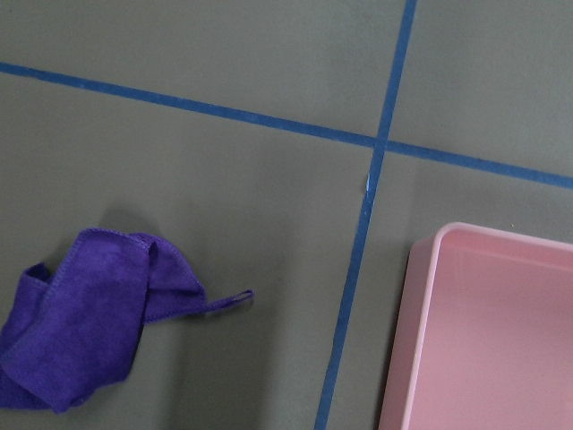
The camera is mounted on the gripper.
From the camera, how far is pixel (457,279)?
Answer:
About 36.5 cm.
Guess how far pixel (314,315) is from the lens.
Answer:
About 37.4 cm.
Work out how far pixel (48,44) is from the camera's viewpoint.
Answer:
About 40.8 cm.
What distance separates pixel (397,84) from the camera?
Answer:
About 38.4 cm.
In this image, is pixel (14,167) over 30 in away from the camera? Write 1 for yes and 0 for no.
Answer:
0
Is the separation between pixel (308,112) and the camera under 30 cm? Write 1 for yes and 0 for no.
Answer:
0
